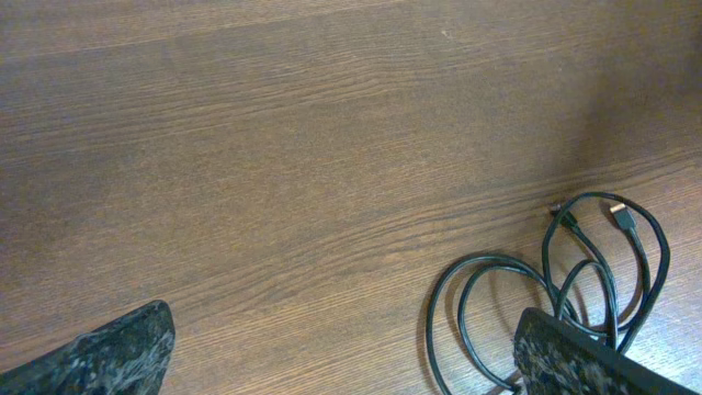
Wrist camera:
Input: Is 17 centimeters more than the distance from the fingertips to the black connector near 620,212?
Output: No.
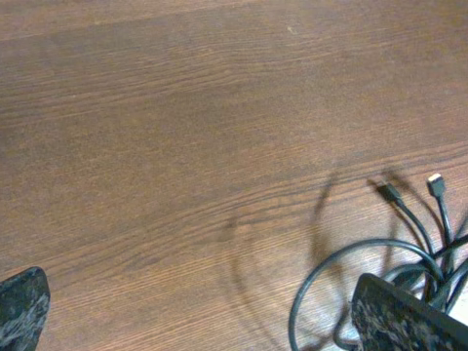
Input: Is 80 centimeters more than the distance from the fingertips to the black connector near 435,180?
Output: Yes.
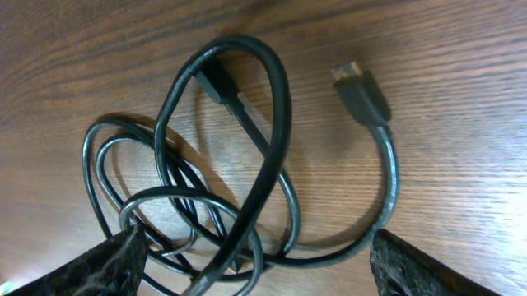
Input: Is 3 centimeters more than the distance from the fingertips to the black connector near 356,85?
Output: No.
